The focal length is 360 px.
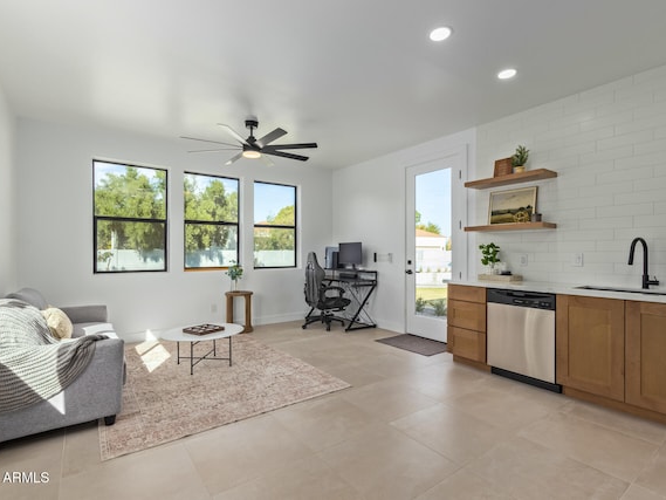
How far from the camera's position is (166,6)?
225cm

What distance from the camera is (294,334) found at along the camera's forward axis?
5.22 meters

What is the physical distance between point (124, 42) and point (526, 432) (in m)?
3.91

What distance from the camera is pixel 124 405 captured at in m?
2.85

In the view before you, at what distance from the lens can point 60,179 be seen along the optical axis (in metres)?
4.44

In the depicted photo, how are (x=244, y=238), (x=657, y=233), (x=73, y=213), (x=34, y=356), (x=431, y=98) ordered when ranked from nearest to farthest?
1. (x=34, y=356)
2. (x=657, y=233)
3. (x=431, y=98)
4. (x=73, y=213)
5. (x=244, y=238)

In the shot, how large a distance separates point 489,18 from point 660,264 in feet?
7.71

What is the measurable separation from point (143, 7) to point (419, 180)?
3726 millimetres

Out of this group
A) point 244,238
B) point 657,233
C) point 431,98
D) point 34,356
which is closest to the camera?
point 34,356

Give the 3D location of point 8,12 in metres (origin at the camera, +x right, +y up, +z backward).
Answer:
(-2.06, 1.51, -2.34)

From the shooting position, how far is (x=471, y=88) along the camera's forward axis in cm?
331

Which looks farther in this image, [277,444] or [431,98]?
[431,98]

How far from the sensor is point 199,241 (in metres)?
5.43

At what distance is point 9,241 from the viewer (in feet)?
12.4

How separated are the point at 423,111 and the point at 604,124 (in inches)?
65.3

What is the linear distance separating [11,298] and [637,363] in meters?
4.93

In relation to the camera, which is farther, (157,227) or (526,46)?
(157,227)

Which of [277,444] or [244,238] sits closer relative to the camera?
[277,444]

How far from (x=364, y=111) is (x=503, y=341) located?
274 centimetres

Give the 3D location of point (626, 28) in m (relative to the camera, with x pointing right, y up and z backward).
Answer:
(1.97, 1.48, -2.38)

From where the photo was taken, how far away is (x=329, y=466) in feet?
6.63

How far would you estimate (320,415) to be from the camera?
2.67 metres

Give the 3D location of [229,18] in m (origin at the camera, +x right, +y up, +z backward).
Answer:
(-0.67, 1.50, -2.36)
